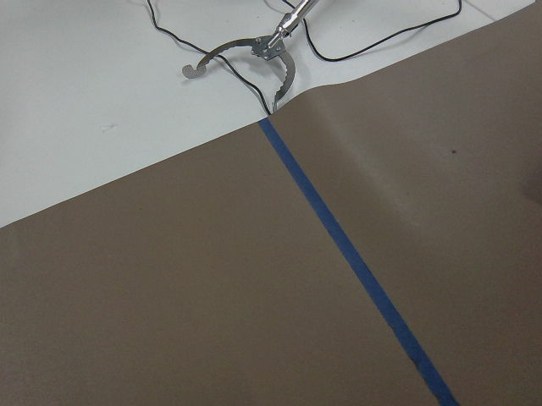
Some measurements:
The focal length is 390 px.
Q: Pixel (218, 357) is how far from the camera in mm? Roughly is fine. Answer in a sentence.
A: In this image, the depth of pixel (218, 357) is roughly 258 millimeters.
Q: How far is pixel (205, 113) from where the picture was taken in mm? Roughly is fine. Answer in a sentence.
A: The camera sees pixel (205, 113) at a depth of 531 millimeters.
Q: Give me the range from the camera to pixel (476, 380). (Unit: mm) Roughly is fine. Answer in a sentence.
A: Pixel (476, 380) lies at roughly 232 millimeters from the camera.
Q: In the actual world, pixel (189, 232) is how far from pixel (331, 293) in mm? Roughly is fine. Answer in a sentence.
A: The vector from pixel (189, 232) to pixel (331, 293) has a length of 120 millimeters.
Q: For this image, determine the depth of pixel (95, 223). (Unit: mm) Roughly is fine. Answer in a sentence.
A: In camera coordinates, pixel (95, 223) has a depth of 326 millimeters.
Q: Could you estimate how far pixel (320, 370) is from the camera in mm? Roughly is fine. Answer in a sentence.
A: From where the picture was taken, pixel (320, 370) is about 246 millimeters away.
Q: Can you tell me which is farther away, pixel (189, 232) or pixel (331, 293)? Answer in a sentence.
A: Looking at pixel (189, 232) and pixel (331, 293), the one further back is pixel (189, 232).
